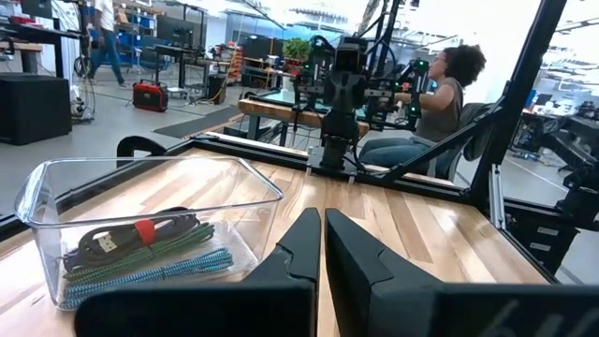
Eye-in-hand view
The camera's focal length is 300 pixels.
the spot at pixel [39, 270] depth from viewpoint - 0.332 metres
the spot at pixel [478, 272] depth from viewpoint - 0.470 metres
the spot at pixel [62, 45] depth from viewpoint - 3.618 metres
